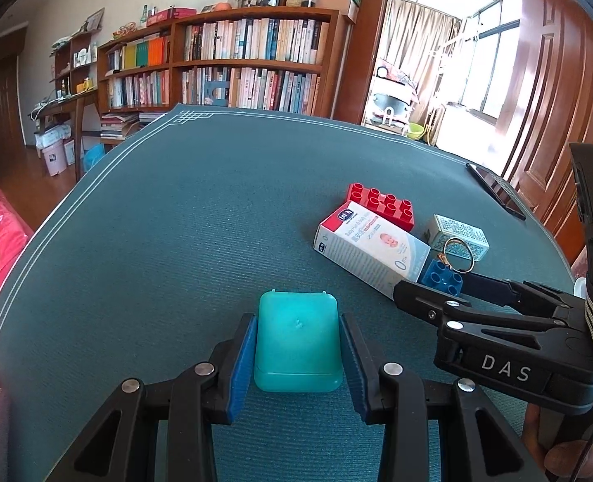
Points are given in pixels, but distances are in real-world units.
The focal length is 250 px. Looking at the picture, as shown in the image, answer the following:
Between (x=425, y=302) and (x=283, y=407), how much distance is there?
0.09 m

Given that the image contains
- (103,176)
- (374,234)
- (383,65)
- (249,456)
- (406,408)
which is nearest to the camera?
(406,408)

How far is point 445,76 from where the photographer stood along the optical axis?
3.00 m

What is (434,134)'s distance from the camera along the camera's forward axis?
3.60 meters

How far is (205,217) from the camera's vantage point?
197 millimetres

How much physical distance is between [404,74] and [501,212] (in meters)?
4.62

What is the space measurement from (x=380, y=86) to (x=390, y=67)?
634 mm

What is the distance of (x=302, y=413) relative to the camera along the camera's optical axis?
103mm

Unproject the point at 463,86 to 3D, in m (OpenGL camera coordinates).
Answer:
(2.568, 2.438, -2.758)

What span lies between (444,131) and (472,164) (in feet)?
12.80

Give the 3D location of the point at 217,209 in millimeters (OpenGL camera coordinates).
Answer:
(-66, 27, -207)

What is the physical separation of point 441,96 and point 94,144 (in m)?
4.74

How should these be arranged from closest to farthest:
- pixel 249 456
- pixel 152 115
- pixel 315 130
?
pixel 249 456 → pixel 315 130 → pixel 152 115

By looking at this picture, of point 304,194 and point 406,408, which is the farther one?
point 304,194

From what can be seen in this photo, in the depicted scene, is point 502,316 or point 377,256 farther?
point 377,256

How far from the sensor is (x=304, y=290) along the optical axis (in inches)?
6.24

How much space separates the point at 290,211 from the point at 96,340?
17.8 cm

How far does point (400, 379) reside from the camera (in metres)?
0.07

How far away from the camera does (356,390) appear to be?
7.4 centimetres

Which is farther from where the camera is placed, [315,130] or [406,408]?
[315,130]

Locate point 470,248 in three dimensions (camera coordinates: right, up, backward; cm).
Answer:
(16.4, -0.5, -19.8)

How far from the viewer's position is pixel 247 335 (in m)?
0.10

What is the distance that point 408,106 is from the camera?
2.43 metres
